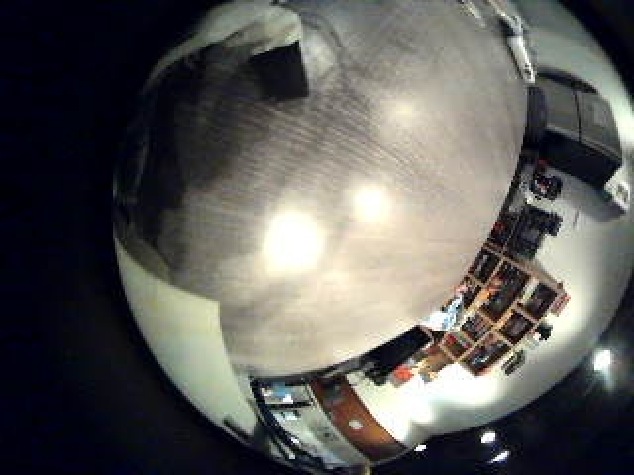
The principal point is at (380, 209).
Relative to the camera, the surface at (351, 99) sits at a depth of 0.06 m.
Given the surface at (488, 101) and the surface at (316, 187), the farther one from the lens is the surface at (488, 101).
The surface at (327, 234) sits 0.08 m from the camera.
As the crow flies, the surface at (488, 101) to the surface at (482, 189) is 0.12 m.
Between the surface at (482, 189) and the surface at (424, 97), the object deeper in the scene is the surface at (482, 189).
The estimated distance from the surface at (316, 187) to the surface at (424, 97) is 0.09 m.
